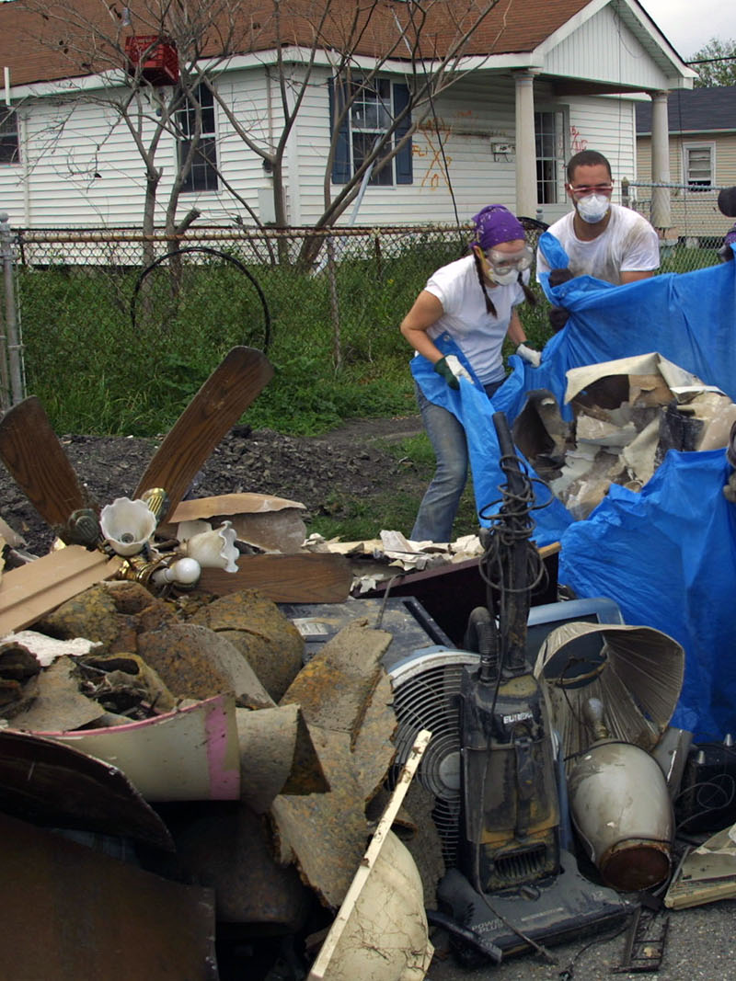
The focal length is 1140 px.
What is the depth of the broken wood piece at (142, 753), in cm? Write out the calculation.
Edge pixels: (35, 733), (237, 719)
Physical span: about 36.7 cm
Span in pixels = sqrt((237 - 35)^2 + (733 - 719)^2) = 202 px
Distance = focal length * physical span / span in pixels = 1140 * 36.7 / 202 = 207.1 cm
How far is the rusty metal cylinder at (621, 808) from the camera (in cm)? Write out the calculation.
Edge pixels: (606, 742), (645, 890)
Physical span: about 37.3 cm
Span in pixels = sqrt((645 - 606)^2 + (890 - 742)^2) = 153 px
Distance = focal length * physical span / span in pixels = 1140 * 37.3 / 153 = 277.9 cm
